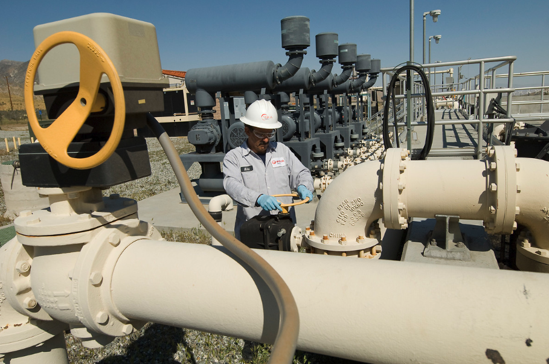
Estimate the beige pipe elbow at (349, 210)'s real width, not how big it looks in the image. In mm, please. Around 383 mm across.
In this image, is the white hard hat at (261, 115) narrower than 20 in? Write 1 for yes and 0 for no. 1
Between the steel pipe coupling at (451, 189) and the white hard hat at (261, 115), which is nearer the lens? Looks like the steel pipe coupling.
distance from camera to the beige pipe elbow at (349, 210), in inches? Somewhere near 101.8 in.
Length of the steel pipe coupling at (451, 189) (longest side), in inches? Around 25.4 in long.
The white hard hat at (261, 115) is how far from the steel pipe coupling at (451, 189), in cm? Best guess: 124.9 cm.
